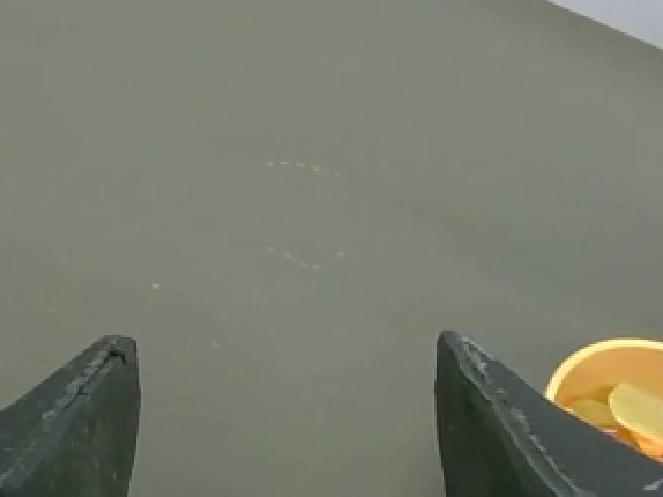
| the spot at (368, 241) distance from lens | 0.328 meters. |
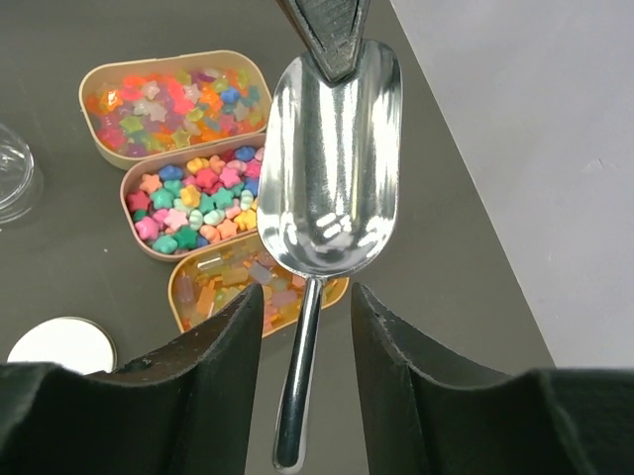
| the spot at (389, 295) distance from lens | 0.505 meters. |
